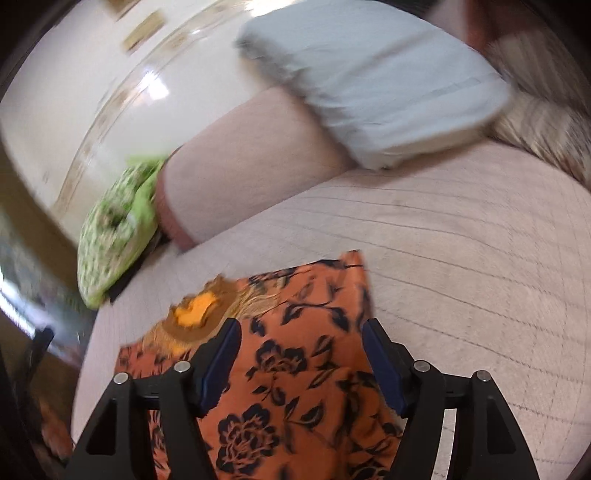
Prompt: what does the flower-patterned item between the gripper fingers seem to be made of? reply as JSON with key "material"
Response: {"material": "fabric"}

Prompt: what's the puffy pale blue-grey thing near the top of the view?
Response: It's a pillow.

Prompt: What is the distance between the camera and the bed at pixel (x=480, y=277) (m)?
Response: 0.158 metres.

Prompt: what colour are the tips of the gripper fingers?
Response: The fingertips are dark navy blue.

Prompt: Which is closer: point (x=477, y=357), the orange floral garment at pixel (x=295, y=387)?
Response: Point (x=477, y=357).

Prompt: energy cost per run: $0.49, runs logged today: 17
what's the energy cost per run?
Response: $0.49 per run

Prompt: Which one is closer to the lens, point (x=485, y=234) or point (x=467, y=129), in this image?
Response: Point (x=485, y=234).

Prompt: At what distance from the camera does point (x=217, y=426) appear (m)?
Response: 0.177 metres.

